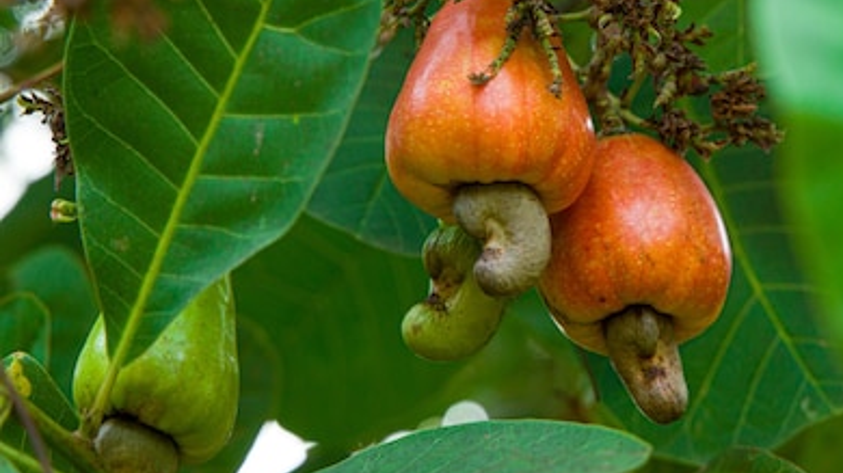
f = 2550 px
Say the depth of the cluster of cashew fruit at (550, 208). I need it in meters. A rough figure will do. 0.76 m or so.
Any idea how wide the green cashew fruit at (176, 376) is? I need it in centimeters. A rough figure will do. Something like 5 cm.
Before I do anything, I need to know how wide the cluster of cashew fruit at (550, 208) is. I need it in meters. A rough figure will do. About 0.09 m, judging by the image.
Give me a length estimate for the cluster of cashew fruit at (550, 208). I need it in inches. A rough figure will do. Looks like 5 in.
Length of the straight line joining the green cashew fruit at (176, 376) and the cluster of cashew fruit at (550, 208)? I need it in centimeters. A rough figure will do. They're about 13 cm apart.
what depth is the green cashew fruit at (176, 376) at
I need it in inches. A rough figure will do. Its depth is about 31 in.
